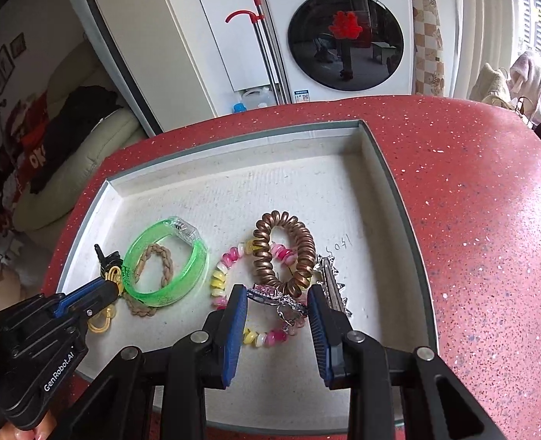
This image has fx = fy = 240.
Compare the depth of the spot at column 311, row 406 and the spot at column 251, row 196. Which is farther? the spot at column 251, row 196
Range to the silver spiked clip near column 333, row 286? 0.130 m
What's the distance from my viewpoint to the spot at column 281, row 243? 0.163 m
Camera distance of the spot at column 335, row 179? 0.190 m
